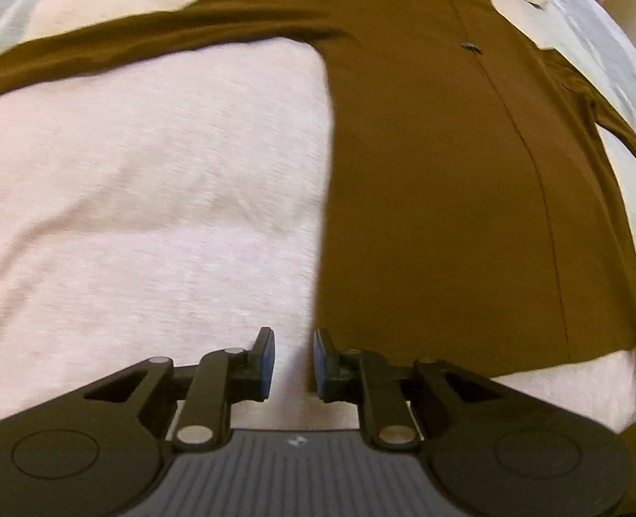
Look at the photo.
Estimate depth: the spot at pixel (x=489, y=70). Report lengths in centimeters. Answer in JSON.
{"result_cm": 34.8}
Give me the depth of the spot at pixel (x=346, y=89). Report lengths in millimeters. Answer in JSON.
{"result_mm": 288}
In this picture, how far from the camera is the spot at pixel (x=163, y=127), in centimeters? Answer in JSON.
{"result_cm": 24.9}
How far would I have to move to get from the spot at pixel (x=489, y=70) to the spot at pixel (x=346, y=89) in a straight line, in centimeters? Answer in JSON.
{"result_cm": 21.5}
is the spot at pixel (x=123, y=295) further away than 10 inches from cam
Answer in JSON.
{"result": false}
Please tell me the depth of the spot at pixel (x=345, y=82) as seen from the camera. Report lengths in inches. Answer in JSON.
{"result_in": 11.5}
